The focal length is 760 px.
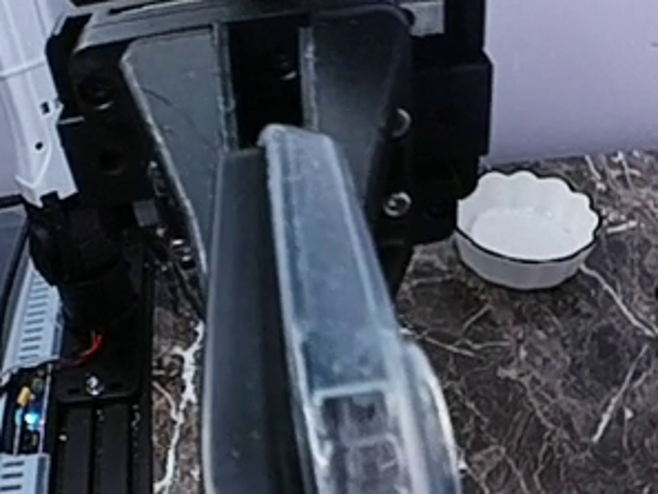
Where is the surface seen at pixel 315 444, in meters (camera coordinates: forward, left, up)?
(0.062, 0.001, -0.017)

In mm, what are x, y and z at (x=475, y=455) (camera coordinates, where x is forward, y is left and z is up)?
(522, -104, -148)

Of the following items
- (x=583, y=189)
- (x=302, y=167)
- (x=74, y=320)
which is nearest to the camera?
(x=302, y=167)

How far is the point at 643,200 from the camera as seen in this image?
0.749m

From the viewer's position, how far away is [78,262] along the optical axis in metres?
0.552

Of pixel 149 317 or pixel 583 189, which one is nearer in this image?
pixel 149 317

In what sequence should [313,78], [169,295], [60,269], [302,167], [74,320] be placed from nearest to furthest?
[302,167] < [313,78] < [60,269] < [74,320] < [169,295]

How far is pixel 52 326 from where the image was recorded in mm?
633

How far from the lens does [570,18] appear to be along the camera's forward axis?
775 millimetres

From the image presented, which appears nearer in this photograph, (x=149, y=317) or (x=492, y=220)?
(x=149, y=317)

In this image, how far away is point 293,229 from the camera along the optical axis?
0.084 metres

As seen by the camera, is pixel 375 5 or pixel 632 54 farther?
pixel 632 54

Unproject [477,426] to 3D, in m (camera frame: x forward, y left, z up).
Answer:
(0.541, -0.109, -0.132)

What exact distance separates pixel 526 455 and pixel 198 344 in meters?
0.276

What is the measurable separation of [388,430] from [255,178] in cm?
4.3

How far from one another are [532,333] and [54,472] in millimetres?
395

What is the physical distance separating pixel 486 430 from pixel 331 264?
49.0 cm

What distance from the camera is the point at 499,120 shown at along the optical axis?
2.770ft

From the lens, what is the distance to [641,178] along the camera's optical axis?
785mm

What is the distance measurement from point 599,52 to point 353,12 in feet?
2.442

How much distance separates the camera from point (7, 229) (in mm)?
749

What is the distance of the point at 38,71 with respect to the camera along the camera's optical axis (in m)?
0.484

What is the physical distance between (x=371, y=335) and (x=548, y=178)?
0.757 meters
